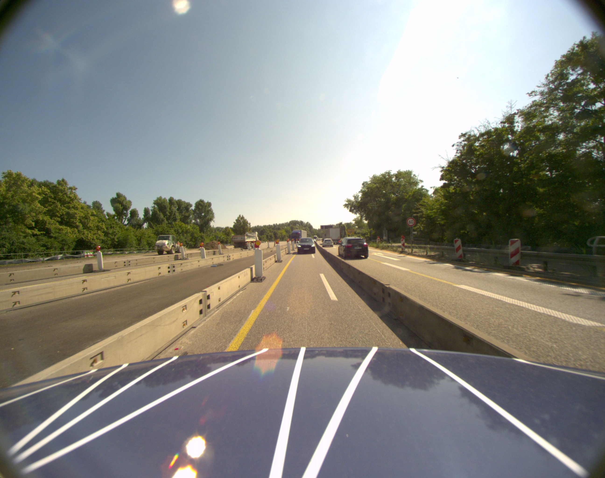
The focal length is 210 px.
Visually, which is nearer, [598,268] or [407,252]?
[598,268]

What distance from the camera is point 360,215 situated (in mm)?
69983

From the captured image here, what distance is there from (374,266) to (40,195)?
3220 cm

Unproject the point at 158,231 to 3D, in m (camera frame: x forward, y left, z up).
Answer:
(47.70, 32.52, 2.16)

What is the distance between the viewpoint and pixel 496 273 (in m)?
8.76

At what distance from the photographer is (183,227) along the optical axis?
60.0m

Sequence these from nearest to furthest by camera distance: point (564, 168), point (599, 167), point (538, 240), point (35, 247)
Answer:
point (599, 167) < point (564, 168) < point (538, 240) < point (35, 247)

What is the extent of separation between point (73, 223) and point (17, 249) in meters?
8.03

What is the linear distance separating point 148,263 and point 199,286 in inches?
451

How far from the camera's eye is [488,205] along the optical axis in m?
14.9

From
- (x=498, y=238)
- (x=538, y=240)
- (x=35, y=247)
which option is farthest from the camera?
(x=35, y=247)

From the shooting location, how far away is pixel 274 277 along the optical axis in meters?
9.46

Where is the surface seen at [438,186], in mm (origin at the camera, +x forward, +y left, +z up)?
(45580, -28964, 11738)

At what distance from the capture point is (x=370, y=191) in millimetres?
52478

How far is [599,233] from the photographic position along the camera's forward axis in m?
9.61

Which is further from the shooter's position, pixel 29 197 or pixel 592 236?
pixel 29 197

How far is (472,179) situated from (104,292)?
2212 centimetres

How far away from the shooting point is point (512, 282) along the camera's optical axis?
23.9 feet

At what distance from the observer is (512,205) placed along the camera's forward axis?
13.8 m

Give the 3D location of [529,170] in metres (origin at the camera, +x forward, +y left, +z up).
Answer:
(11.16, -11.85, 3.72)

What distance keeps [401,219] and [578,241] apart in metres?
32.2

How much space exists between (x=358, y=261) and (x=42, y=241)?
3312 cm

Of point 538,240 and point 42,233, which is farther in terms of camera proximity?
point 42,233
